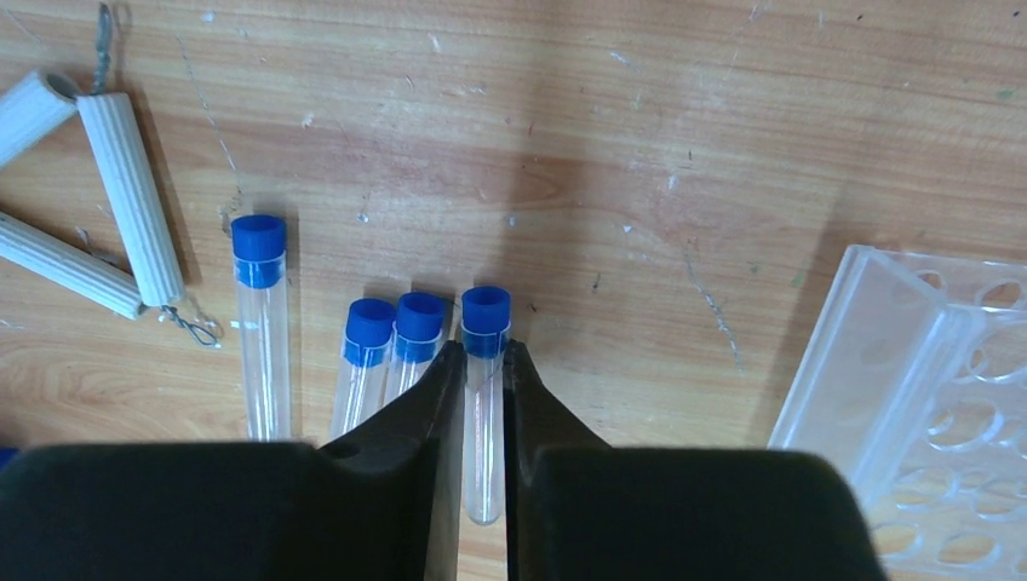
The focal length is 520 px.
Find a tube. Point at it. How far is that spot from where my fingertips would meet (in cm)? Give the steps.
Where the fingertips would meet: pixel (487, 356), depth: about 14.9 cm
Tube: pixel (258, 230), depth: about 13.1 cm
Forward = object depth - fingertip depth = 13.1 - 14.9 = -1.8 cm
Right of the fingertips: about -5.7 cm
Down from the fingertips: about -3.4 cm
Distance = sqrt(forward^2 + right^2 + down^2) = sqrt((-1.8)^2 + (-5.7)^2 + (-3.4)^2) = 6.9 cm
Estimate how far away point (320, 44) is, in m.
0.119
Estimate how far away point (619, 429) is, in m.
0.161
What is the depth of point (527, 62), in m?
0.117
